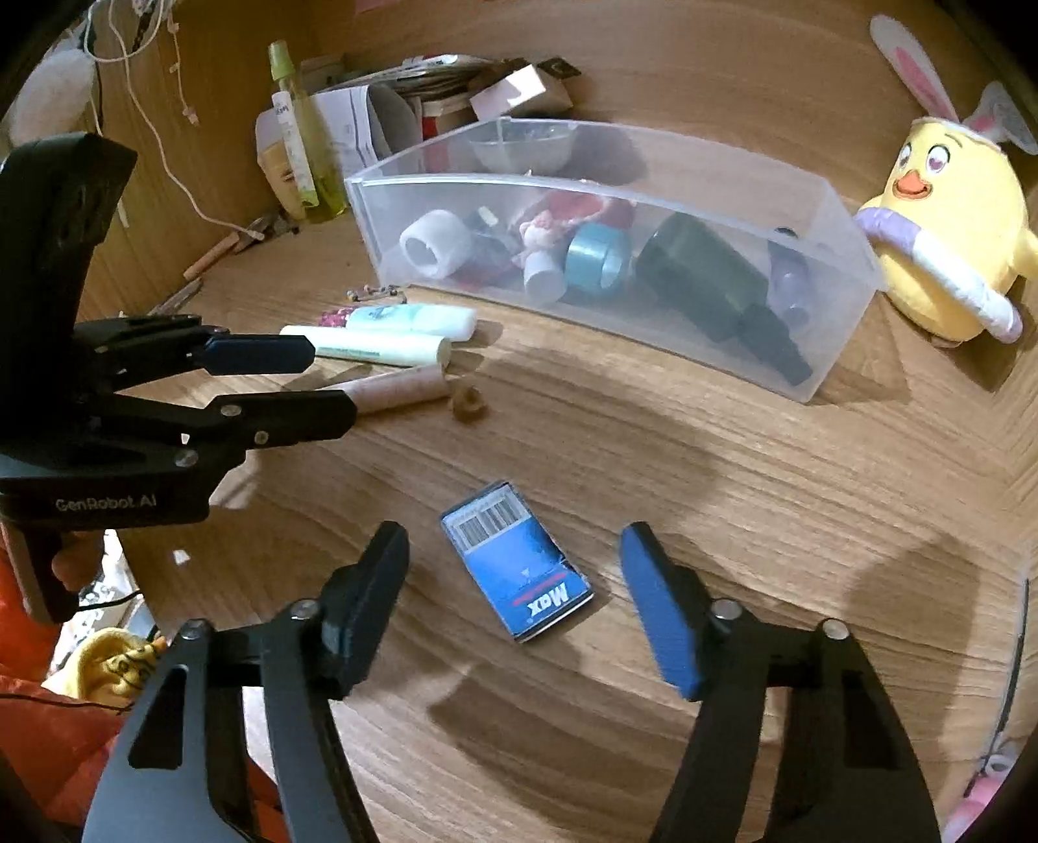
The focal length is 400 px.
viewer distance to the blue Max box: 4.6 inches
width (the blue Max box): 1.1 inches
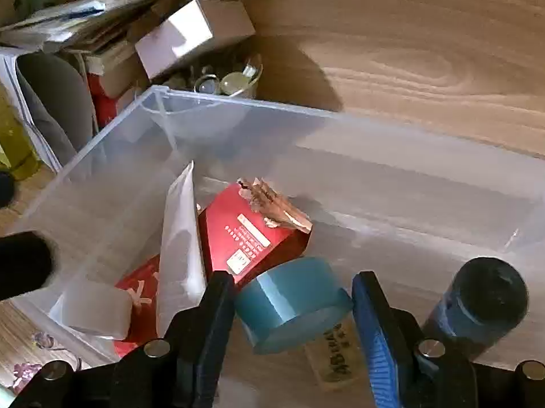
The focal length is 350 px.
viewer distance to the white tube: 7.6 inches
